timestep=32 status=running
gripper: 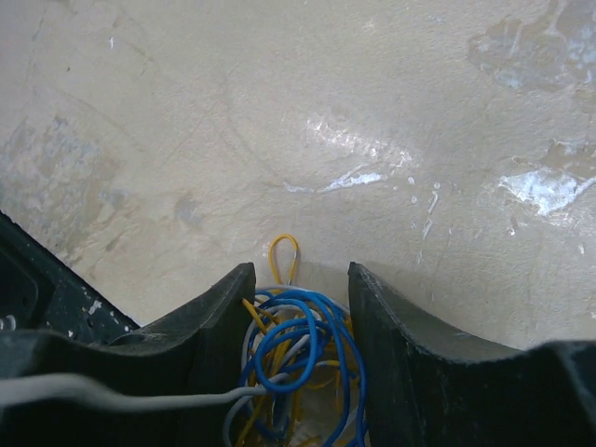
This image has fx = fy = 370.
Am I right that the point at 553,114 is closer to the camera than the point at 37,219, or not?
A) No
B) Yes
B) Yes
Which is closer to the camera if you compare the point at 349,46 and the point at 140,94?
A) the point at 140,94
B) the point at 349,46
B) the point at 349,46
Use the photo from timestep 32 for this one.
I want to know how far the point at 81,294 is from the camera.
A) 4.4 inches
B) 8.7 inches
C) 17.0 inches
B) 8.7 inches
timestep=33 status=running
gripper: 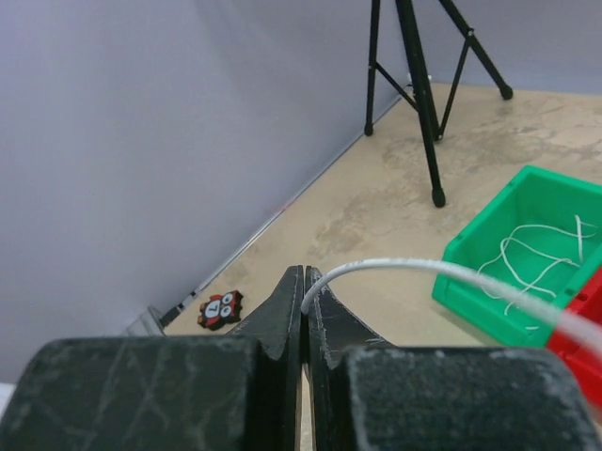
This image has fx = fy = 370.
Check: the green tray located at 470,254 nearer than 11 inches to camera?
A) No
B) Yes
A) No
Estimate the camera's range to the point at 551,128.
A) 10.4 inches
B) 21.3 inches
B) 21.3 inches
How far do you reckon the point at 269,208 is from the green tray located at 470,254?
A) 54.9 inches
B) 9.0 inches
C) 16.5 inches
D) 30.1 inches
C) 16.5 inches
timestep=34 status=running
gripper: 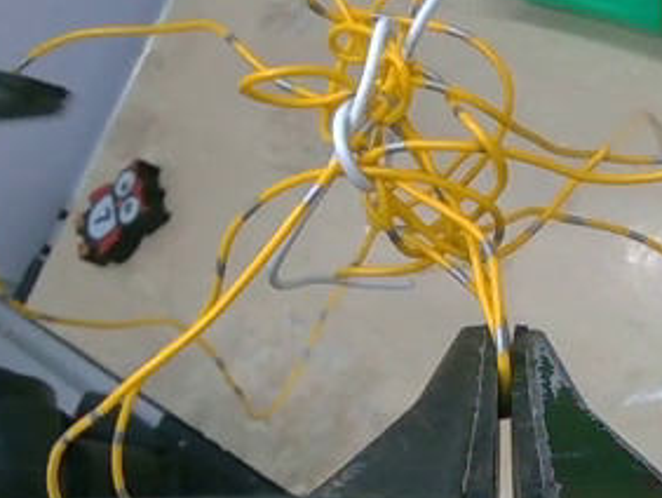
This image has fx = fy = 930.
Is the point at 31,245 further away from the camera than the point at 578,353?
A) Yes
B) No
A) Yes
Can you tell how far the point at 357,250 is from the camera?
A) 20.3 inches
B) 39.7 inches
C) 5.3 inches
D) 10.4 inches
A) 20.3 inches
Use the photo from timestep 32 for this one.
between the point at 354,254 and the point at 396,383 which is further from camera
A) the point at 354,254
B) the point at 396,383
A) the point at 354,254
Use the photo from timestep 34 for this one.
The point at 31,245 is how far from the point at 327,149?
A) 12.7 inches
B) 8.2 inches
A) 12.7 inches
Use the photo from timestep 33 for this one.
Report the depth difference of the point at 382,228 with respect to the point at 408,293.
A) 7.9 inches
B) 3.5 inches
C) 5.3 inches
B) 3.5 inches
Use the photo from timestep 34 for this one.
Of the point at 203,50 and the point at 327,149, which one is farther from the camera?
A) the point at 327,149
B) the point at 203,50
B) the point at 203,50
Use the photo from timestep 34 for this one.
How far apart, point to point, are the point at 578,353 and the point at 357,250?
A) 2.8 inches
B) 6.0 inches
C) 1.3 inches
B) 6.0 inches
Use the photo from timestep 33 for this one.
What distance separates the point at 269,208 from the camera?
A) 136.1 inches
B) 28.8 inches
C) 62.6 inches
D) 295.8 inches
B) 28.8 inches
